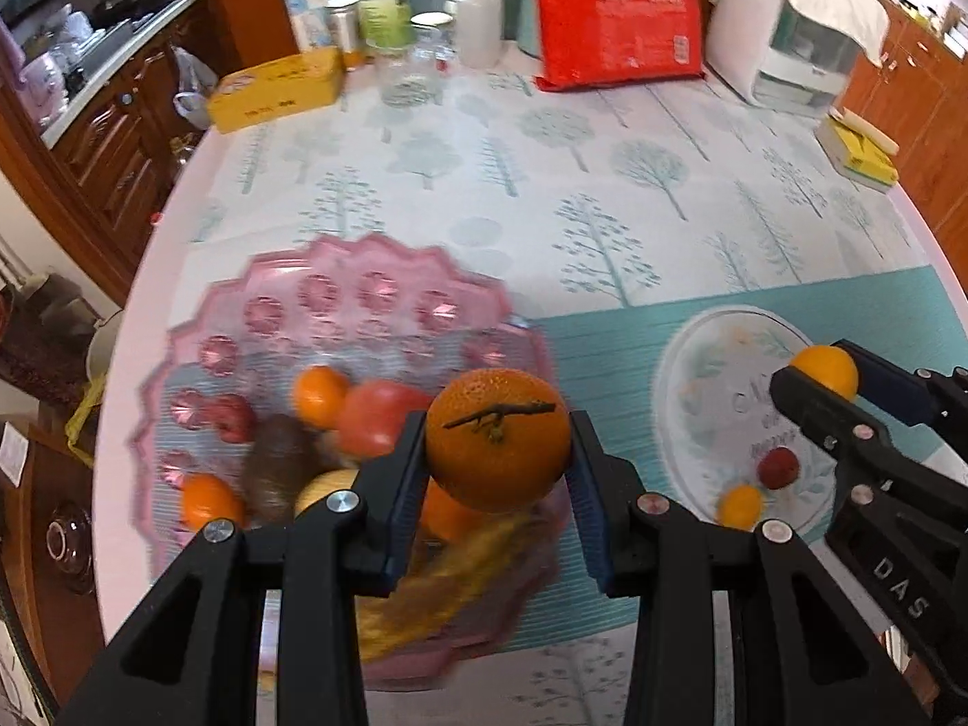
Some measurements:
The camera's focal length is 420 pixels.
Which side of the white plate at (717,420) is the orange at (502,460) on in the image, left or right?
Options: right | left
left
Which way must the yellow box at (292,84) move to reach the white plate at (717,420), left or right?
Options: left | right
right
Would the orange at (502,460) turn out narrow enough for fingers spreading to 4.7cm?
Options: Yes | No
Yes
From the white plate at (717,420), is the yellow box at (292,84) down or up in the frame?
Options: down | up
up
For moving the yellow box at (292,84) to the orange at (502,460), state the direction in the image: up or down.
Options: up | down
down
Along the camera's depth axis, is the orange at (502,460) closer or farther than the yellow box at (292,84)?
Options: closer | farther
closer
